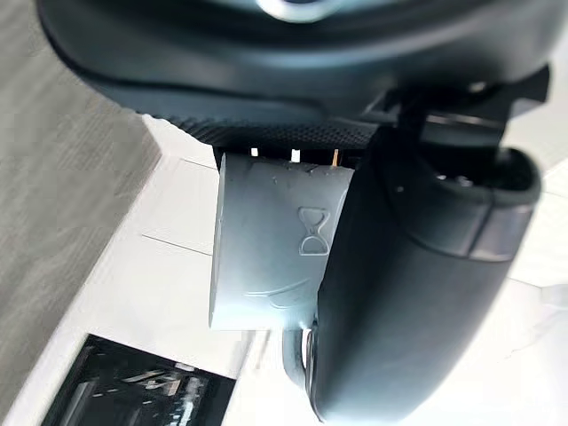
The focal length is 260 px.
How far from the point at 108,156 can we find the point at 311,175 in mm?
1188

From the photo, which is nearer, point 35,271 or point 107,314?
point 35,271

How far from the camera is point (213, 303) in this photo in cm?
9.3

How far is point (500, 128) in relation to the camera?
0.045 metres

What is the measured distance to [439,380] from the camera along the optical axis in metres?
0.061

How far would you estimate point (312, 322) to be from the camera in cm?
9.2

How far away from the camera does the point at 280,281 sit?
8.7cm

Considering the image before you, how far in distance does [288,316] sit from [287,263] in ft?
0.062

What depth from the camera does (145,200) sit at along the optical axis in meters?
1.195

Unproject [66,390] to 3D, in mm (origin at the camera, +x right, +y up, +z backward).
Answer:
(-831, -598, -935)

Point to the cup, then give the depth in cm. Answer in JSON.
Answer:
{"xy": [265, 248], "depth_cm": 8.7}

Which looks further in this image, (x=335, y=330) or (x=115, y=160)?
(x=115, y=160)

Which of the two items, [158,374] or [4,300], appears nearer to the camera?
[4,300]

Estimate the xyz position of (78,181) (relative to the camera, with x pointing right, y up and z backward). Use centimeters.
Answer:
(-75.2, 15.2, -91.1)

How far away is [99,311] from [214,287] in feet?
4.050

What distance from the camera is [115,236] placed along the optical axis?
3.717 feet

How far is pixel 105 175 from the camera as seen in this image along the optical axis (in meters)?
1.011

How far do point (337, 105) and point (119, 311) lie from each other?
1.260m
